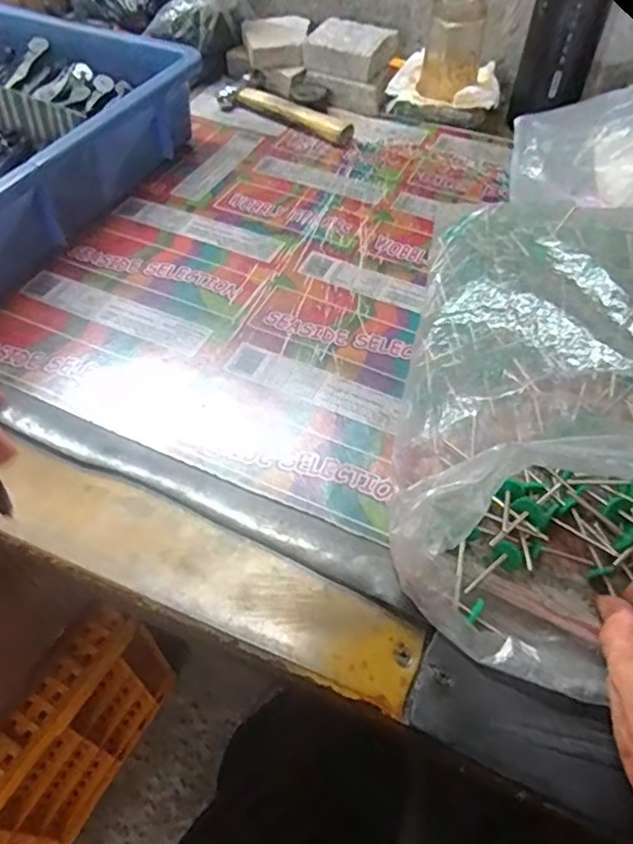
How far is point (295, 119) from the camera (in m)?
0.587
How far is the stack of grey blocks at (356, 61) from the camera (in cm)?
61.5
